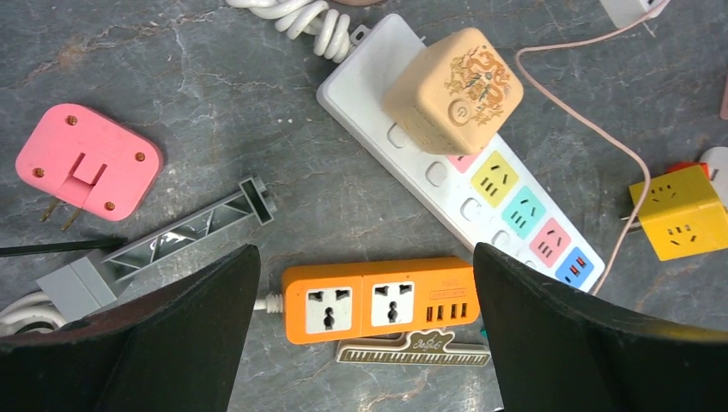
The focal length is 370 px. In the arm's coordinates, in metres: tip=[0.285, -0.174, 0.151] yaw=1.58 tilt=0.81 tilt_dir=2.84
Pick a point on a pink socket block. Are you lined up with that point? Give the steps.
Pink socket block: pixel (92, 163)
Going straight down, the gripper lands at: (310, 210)
Offset right in the image ~ -0.134 m
Offset up in the image ~ 0.037 m
Image right, in the arm's axes = (cos(yaw), sin(yaw)) = (cos(1.58), sin(1.58)) = (-0.009, 1.000)
Image up, in the arm's axes = (-sin(yaw), cos(yaw)) = (-1.000, -0.009)
Move = offset right * image right + offset up * image up = -0.134 * (-0.009, 1.000) + 0.037 * (-1.000, -0.009) = (-0.036, -0.134) m
New position = tip + move = (0.285, -0.174) + (-0.036, -0.134) = (0.249, -0.308) m
Length of the move = sqrt((-0.036)**2 + (-0.134)**2) = 0.139 m
Lined up (within 0.02 m)? 0.139 >= 0.02, so no
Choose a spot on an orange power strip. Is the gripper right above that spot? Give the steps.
Orange power strip: pixel (349, 300)
Going straight down, the gripper lands at: (310, 210)
Offset right in the image ~ 0.022 m
Offset up in the image ~ -0.064 m
Image right, in the arm's axes = (cos(yaw), sin(yaw)) = (cos(1.58), sin(1.58)) = (-0.009, 1.000)
Image up, in the arm's axes = (-sin(yaw), cos(yaw)) = (-1.000, -0.009)
Move = offset right * image right + offset up * image up = 0.022 * (-0.009, 1.000) + (-0.064) * (-1.000, -0.009) = (0.064, 0.023) m
New position = tip + move = (0.285, -0.174) + (0.064, 0.023) = (0.349, -0.151) m
Length of the move = sqrt(0.064**2 + 0.023**2) = 0.068 m
Lined up (within 0.02 m)? 0.068 >= 0.02, so no
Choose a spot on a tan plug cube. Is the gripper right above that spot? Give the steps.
Tan plug cube: pixel (453, 98)
Going straight down, the gripper lands at: (310, 210)
Offset right in the image ~ 0.067 m
Offset up in the image ~ 0.071 m
Image right, in the arm's axes = (cos(yaw), sin(yaw)) = (cos(1.58), sin(1.58)) = (-0.009, 1.000)
Image up, in the arm's axes = (-sin(yaw), cos(yaw)) = (-1.000, -0.009)
Move = offset right * image right + offset up * image up = 0.067 * (-0.009, 1.000) + 0.071 * (-1.000, -0.009) = (-0.072, 0.066) m
New position = tip + move = (0.285, -0.174) + (-0.072, 0.066) = (0.213, -0.108) m
Length of the move = sqrt((-0.072)**2 + 0.066**2) = 0.098 m
Lined up (within 0.02 m)? 0.098 >= 0.02, so no
